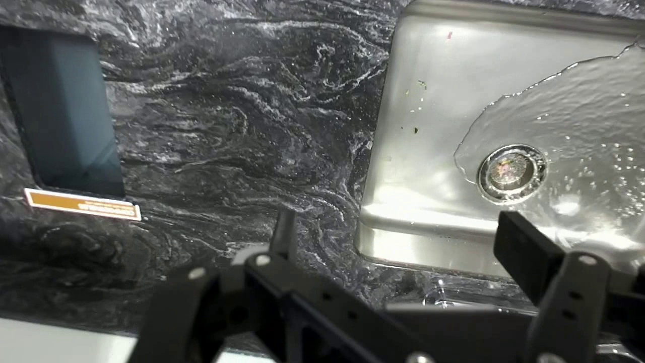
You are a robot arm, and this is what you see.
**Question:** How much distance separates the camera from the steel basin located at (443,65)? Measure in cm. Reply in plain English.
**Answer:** The steel basin located at (443,65) is at a depth of 55.9 centimeters.

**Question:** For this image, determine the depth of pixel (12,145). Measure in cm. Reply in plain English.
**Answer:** Relative to the camera, pixel (12,145) sits at a depth of 54.2 centimeters.

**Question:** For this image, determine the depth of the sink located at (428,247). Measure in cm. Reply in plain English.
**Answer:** The sink located at (428,247) lies at roughly 66.2 centimeters from the camera.

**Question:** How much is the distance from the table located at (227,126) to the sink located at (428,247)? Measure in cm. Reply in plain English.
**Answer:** The estimated distance from the sink located at (428,247) to the table located at (227,126) is 40.5 centimeters.

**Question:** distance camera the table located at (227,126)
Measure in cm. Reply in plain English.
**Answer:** The estimated depth of the table located at (227,126) from the camera is 49.2 centimeters.

